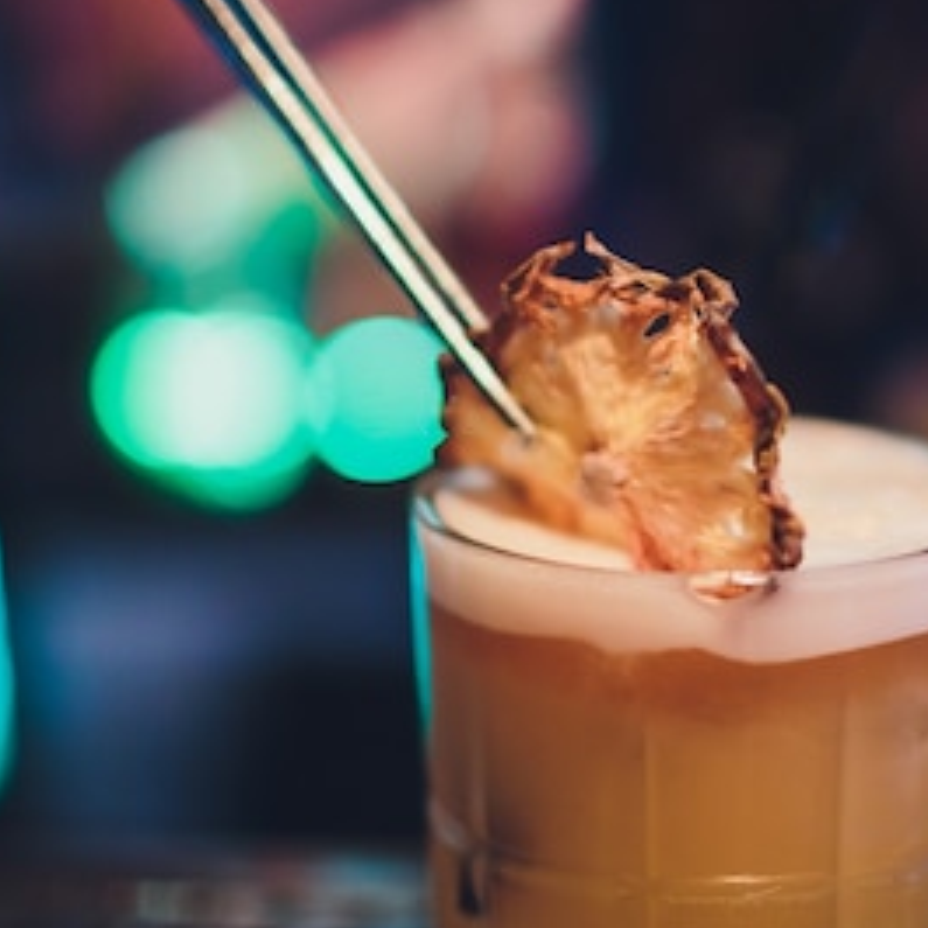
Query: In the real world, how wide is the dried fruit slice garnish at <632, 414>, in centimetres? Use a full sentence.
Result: The dried fruit slice garnish at <632, 414> measures 5.3 cm across.
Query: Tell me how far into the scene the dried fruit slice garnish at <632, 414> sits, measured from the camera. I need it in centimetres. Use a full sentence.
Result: Along the camera's viewing axis, the dried fruit slice garnish at <632, 414> is 38.2 cm out.
